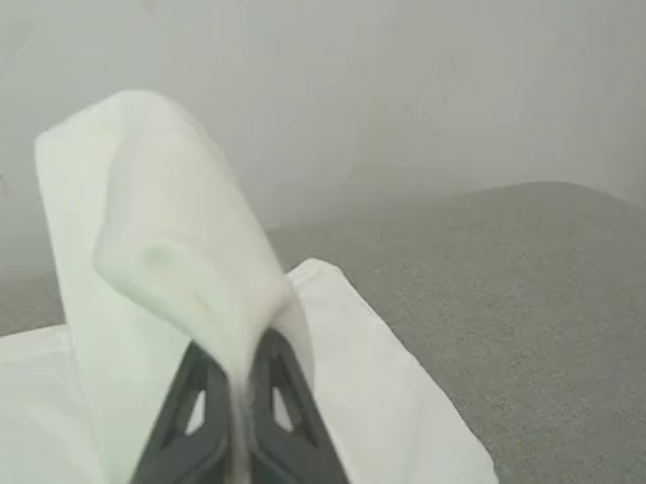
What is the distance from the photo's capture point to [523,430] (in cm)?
35.8

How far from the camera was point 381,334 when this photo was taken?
0.380 m

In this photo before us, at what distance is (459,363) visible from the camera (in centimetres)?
39.3

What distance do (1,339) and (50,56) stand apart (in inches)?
9.14

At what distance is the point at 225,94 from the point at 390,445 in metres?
0.363

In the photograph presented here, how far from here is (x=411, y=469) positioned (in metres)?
0.300

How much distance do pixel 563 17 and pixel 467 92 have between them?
0.126m

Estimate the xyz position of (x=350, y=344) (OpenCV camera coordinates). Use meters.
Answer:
(0.015, 0.061, 0.373)

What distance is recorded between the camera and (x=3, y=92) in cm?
46.8

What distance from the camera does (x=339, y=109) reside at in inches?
25.21

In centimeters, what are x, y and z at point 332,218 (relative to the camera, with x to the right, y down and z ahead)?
(0.8, -2.5, 71.9)

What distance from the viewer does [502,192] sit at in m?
0.639

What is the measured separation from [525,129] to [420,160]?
14.7 centimetres

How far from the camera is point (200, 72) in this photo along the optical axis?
0.543 meters

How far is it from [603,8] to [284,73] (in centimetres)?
38.3

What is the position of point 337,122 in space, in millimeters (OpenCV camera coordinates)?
(12, -116, 646)

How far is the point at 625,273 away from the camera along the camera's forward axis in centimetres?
53.6
